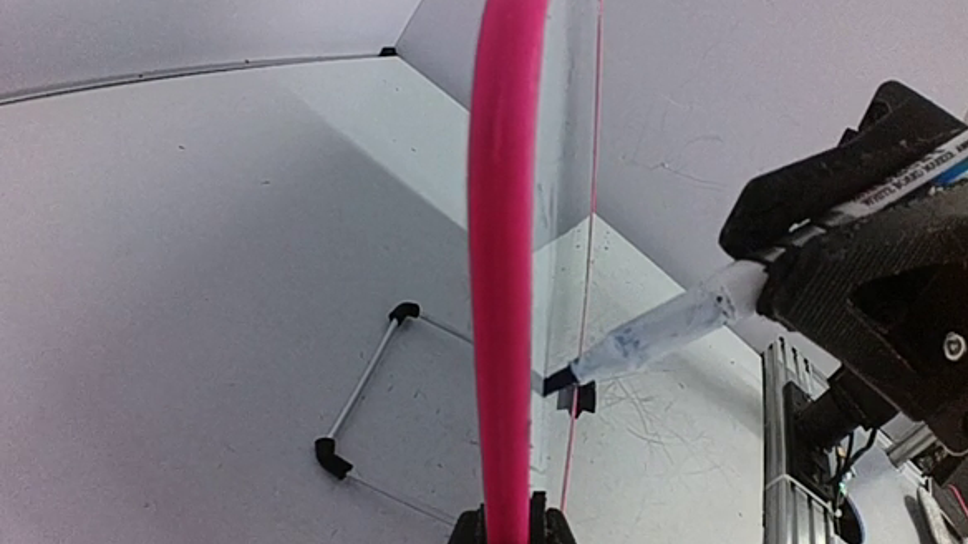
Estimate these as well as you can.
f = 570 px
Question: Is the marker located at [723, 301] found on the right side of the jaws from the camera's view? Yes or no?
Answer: yes

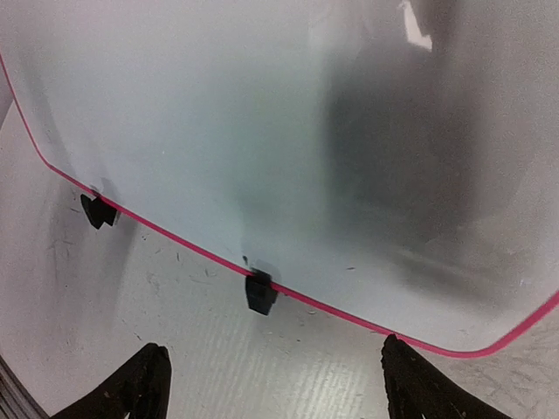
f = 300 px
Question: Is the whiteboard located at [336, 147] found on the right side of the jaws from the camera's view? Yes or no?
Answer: yes

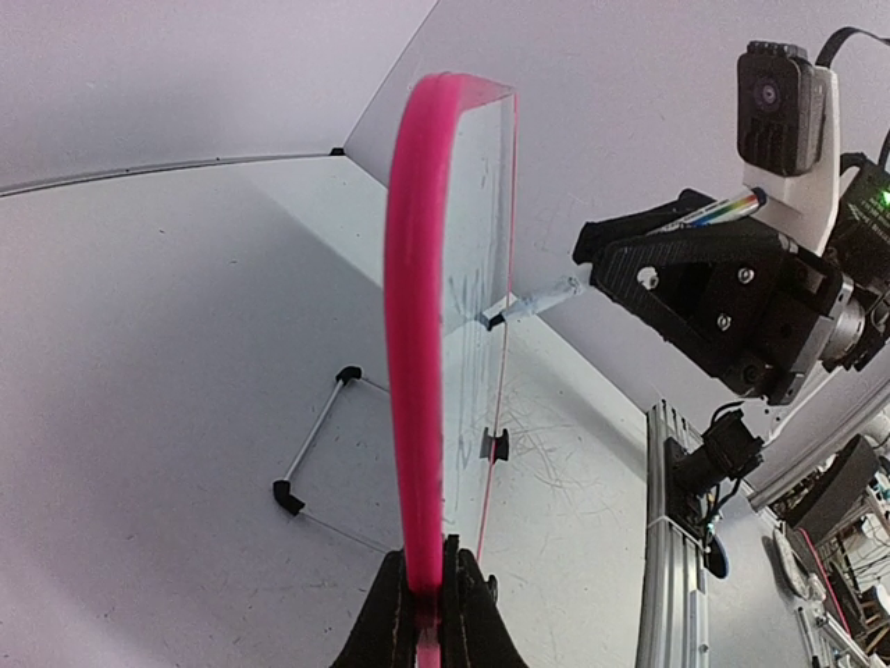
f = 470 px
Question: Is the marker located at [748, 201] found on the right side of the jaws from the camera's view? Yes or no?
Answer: yes

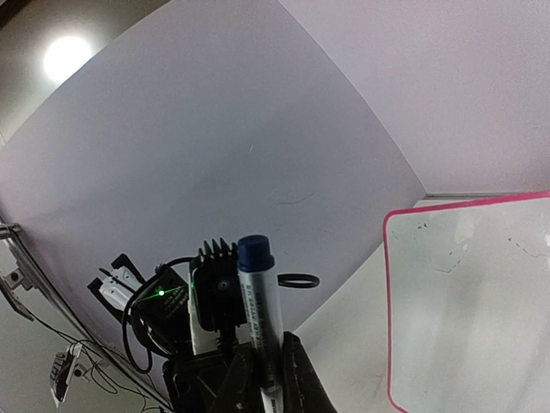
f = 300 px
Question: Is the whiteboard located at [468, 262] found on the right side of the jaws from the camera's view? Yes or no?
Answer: yes

